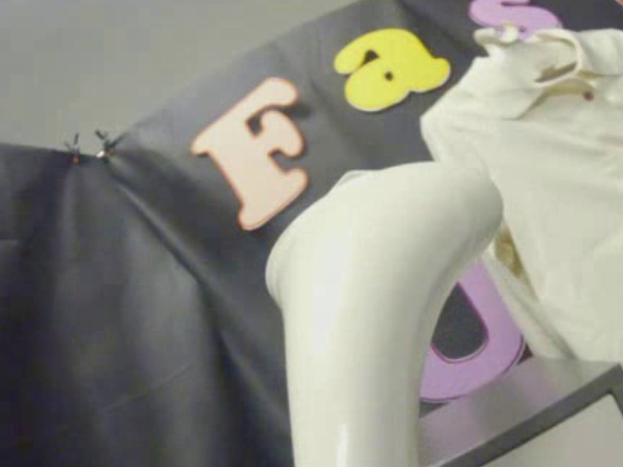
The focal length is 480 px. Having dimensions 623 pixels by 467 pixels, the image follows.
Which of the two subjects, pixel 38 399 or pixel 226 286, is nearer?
pixel 38 399

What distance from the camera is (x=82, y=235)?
2.860 feet

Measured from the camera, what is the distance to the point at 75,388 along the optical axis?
24.40 inches

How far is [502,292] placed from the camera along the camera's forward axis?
516 millimetres

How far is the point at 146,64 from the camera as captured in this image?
1.670 metres

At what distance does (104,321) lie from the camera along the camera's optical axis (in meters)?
0.751

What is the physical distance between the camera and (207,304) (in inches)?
34.35

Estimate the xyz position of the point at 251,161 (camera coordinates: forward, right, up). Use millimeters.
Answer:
(989, -125, 176)

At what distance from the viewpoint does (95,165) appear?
1074mm

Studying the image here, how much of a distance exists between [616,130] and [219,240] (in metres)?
0.739

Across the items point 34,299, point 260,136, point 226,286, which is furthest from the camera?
point 260,136

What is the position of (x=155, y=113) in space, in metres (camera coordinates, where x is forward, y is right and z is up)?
(1.149, -0.397, 0.367)

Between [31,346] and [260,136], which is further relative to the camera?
[260,136]

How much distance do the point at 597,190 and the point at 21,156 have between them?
1038mm

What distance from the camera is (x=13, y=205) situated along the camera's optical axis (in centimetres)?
79.0

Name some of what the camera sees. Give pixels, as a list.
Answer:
- garment steamer (361, 378)

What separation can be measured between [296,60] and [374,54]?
7.06 inches

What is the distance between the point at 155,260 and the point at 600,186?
30.79 inches
